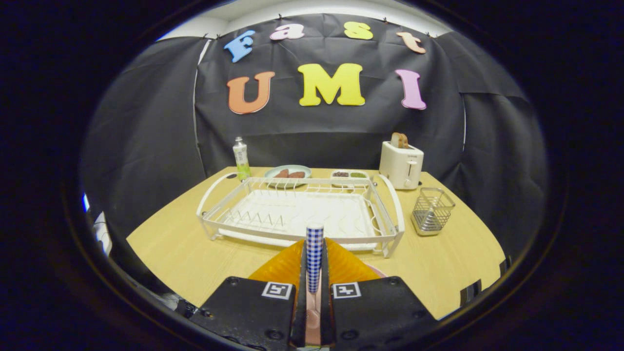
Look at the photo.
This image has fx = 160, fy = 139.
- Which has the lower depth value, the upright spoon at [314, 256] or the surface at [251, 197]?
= upright spoon at [314, 256]
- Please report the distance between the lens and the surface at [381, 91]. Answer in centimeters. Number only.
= 65.9
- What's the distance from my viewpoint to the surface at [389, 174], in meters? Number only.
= 0.553
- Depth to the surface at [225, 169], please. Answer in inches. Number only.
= 32.1
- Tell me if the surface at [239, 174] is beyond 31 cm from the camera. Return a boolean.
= True
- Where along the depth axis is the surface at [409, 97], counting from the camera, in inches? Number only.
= 25.0
